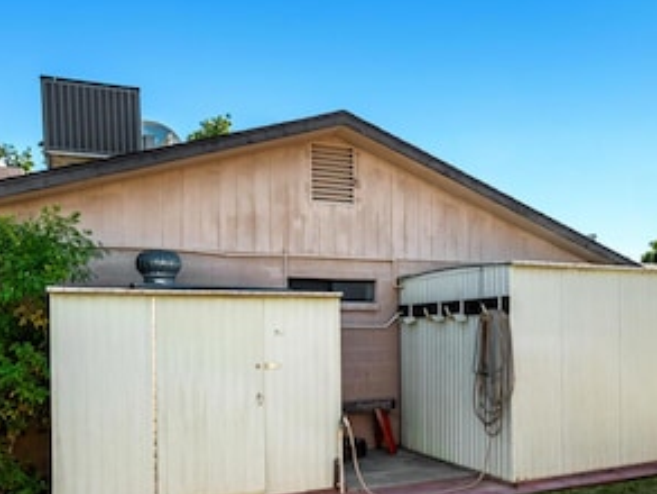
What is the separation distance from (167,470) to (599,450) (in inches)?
187

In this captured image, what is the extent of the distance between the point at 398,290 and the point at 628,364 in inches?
132

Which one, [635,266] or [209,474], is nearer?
[209,474]

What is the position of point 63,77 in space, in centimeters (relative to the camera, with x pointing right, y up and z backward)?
(-394, 253, -1081)

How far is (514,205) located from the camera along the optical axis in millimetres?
9436

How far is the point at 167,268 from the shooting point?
7429mm

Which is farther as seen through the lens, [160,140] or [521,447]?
[160,140]

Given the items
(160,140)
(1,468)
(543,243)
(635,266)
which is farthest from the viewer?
(160,140)

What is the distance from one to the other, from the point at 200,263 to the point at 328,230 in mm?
1743

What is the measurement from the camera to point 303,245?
8.71 meters

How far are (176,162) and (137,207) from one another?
2.36 ft

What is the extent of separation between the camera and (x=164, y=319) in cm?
623

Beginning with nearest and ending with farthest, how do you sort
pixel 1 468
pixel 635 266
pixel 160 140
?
pixel 1 468 → pixel 635 266 → pixel 160 140

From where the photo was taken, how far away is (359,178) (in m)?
9.07

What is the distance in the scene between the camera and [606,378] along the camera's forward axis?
6.91 m

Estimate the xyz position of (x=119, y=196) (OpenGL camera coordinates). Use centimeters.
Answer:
(-241, 55, -812)

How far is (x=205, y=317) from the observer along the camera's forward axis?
6.35 meters

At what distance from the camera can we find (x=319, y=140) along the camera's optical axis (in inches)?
352

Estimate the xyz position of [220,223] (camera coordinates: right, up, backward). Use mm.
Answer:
(-1302, 262, -8415)

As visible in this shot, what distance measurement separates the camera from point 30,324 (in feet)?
20.6

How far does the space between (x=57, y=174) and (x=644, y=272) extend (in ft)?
22.2

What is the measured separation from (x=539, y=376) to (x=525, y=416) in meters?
0.47
